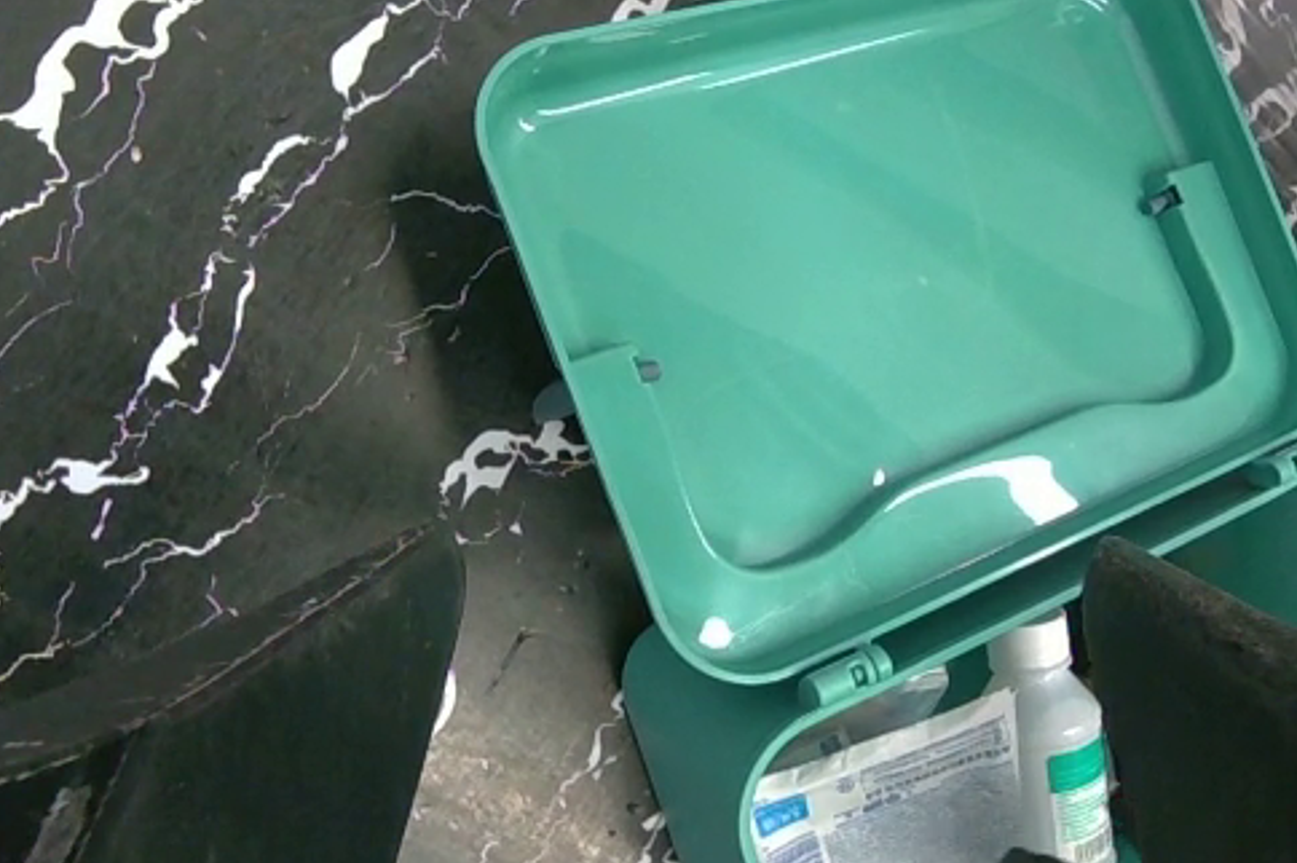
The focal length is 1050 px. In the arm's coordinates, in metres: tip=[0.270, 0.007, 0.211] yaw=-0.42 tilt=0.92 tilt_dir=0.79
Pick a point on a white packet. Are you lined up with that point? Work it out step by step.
White packet: pixel (885, 834)
Where the gripper would land if lowered straight down: (600, 497)
Error right in the image ≈ 0.095 m
Error up in the image ≈ -0.108 m
Image right, in the arm's axes = (cos(yaw), sin(yaw)) = (cos(-0.42), sin(-0.42)) = (0.913, -0.408)
Image up, in the arm's axes = (-sin(yaw), cos(yaw)) = (0.408, 0.913)
Move = error right × image right + error up × image up = 0.095 × (0.913, -0.408) + (-0.108) × (0.408, 0.913) = (0.043, -0.137) m
Goal = tip + move = (0.270, 0.007) + (0.043, -0.137) = (0.313, -0.130) m
Distance to move = √(0.043² + (-0.137)²) = 0.144 m
Lined up (within 0.02 m)? 0.144 ≥ 0.02, so no
